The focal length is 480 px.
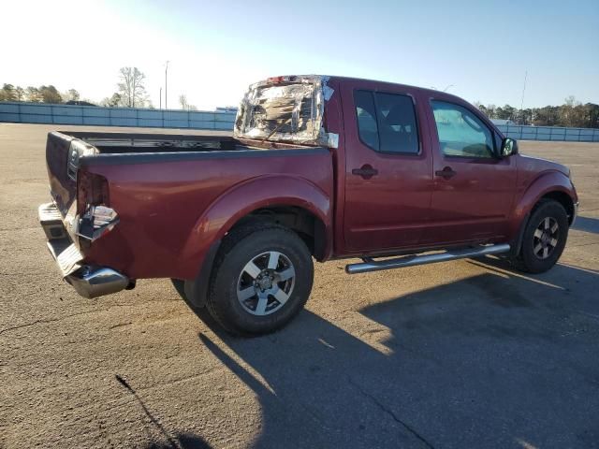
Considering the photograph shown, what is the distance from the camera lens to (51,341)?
11.4 feet

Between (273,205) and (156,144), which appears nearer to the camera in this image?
(273,205)

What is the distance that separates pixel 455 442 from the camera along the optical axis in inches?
102

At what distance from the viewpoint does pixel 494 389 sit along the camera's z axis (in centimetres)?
316

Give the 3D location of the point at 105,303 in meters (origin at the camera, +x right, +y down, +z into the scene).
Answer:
(-1.71, 0.70, 4.19)

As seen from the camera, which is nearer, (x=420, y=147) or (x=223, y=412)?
(x=223, y=412)

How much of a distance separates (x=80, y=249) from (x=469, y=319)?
3260mm

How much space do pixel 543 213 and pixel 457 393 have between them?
10.6ft

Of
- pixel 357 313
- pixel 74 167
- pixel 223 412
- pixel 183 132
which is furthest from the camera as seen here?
pixel 183 132

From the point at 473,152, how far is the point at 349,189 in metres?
1.65

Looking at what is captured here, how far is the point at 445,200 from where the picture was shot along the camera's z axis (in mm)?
4590

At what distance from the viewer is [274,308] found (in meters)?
3.79

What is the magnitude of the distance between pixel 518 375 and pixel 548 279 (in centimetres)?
258

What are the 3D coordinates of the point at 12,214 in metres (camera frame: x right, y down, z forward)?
(-4.29, -0.15, 7.10)

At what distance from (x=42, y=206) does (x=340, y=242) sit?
2.70 m

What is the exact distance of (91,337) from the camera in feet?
11.7

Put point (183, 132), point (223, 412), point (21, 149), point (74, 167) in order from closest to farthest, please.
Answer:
point (223, 412) → point (74, 167) → point (21, 149) → point (183, 132)

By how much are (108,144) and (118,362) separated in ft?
7.46

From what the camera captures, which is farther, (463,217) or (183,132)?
(183,132)

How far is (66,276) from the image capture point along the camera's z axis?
10.3ft

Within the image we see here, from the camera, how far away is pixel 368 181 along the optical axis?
4043mm

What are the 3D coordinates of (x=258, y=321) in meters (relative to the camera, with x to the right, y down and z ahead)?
(-0.32, 0.75, 3.69)

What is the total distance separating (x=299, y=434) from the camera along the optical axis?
8.57 feet
